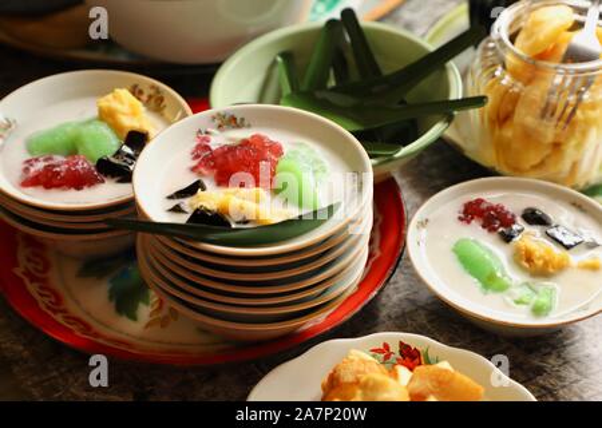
The distance from the camera to the white ceramic bowl at (333, 352) is 660 mm.
The distance from the camera to the green plastic bowl at (301, 42) is 861 mm.
The longest visible dimension of the green plastic bowl at (301, 42) is 163 mm.
distance from the white ceramic bowl at (333, 352) to the green plastic bowl at (301, 42) is roughly 280 mm
